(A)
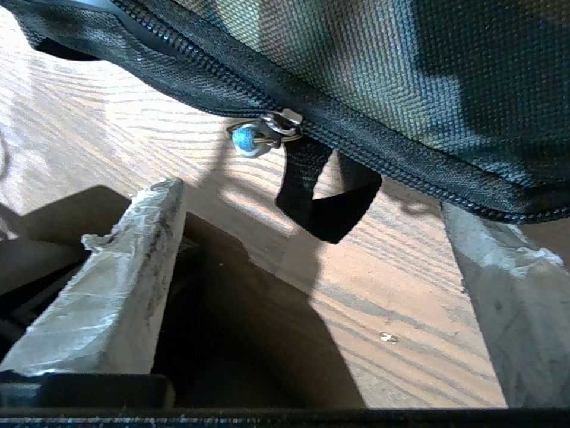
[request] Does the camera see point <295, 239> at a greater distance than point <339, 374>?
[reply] no
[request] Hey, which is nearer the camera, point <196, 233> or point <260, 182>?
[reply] point <260, 182>
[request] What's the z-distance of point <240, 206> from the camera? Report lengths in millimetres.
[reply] 346
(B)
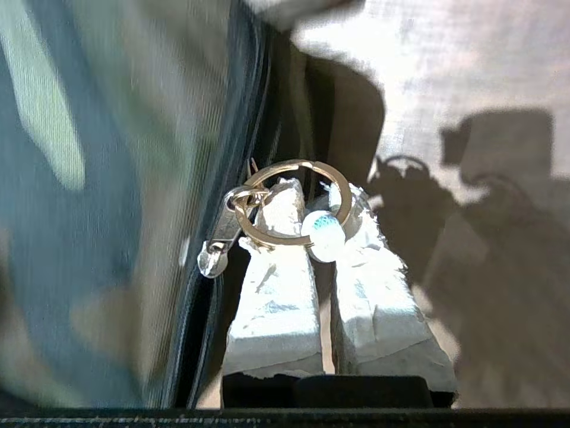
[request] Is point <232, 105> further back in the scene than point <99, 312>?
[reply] no
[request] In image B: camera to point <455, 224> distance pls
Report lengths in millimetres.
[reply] 267
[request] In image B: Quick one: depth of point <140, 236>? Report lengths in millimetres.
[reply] 143
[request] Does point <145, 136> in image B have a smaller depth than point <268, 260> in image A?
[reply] yes
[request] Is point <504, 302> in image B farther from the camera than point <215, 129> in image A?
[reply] no
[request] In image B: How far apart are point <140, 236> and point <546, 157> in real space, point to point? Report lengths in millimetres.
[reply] 247
